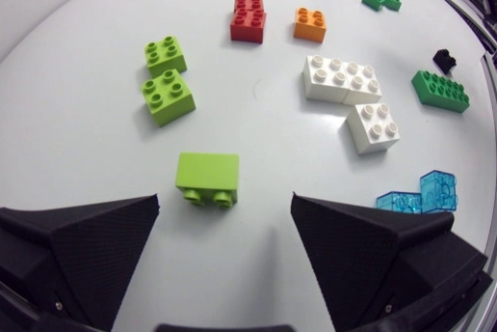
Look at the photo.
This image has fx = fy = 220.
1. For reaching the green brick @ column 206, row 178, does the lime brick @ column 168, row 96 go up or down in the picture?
Down
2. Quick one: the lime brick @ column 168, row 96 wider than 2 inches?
No
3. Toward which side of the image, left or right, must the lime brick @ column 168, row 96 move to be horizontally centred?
Right
